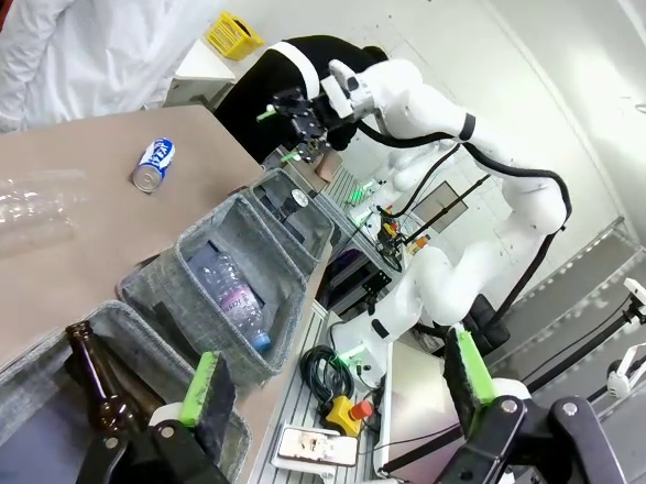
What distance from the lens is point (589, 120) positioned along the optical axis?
2.587 metres

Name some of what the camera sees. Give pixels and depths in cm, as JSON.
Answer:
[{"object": "blue can", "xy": [155, 162], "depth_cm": 65.4}]

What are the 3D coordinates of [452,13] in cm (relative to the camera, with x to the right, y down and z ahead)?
(103.0, -180.3, 268.4)

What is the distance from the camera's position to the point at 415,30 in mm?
2802

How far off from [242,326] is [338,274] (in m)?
2.058

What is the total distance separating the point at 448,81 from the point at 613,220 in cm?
206.4

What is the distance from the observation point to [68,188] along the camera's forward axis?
51.0 cm

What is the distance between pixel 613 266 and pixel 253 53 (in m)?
3.471

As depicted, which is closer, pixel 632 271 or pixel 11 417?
pixel 11 417

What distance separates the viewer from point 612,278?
113.33 inches

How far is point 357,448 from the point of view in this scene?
697mm

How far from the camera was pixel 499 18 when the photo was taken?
2.618 metres

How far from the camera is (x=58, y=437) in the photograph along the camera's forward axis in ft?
0.961

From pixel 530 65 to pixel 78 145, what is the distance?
128.39 inches

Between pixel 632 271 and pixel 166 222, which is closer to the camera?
pixel 166 222

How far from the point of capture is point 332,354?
3.325 feet

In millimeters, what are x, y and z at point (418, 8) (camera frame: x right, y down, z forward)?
(761, -1846, 2720)

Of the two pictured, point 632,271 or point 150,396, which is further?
point 632,271
